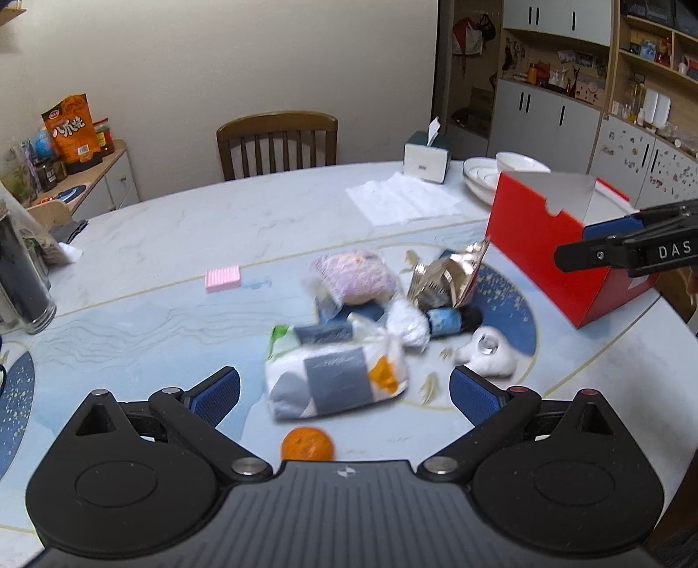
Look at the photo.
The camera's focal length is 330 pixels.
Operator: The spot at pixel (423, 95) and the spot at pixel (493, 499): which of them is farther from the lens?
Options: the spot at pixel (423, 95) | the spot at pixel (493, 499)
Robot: the spot at pixel (423, 95)
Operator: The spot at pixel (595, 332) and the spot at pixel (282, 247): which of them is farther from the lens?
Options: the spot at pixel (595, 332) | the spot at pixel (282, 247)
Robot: the spot at pixel (282, 247)
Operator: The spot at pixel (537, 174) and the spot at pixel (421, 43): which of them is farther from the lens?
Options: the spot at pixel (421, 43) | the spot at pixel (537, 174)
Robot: the spot at pixel (421, 43)
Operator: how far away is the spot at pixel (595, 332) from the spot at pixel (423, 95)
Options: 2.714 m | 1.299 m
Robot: 1.299 m
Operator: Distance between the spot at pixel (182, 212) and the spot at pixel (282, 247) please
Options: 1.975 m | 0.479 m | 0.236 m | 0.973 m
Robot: 0.236 m
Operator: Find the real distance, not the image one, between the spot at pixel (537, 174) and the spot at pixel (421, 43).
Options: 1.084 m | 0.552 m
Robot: 1.084 m
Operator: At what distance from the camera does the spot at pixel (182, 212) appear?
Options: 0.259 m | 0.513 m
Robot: 0.513 m
